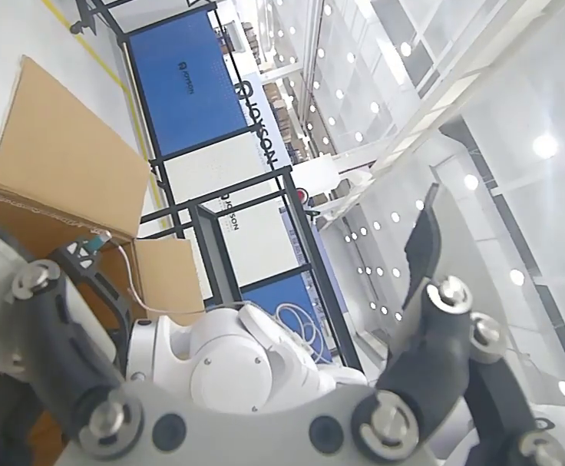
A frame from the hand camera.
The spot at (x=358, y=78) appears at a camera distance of 5749 millimetres.
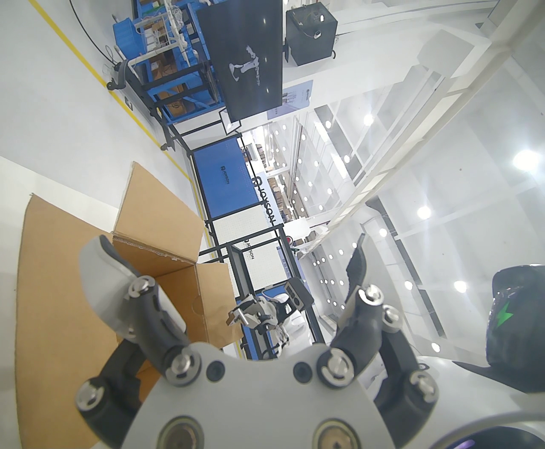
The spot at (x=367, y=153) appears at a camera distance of 4814 millimetres.
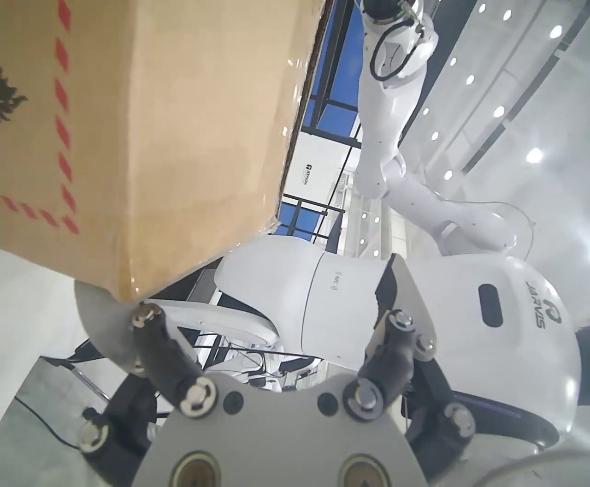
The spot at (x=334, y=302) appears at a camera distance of 379 millimetres.
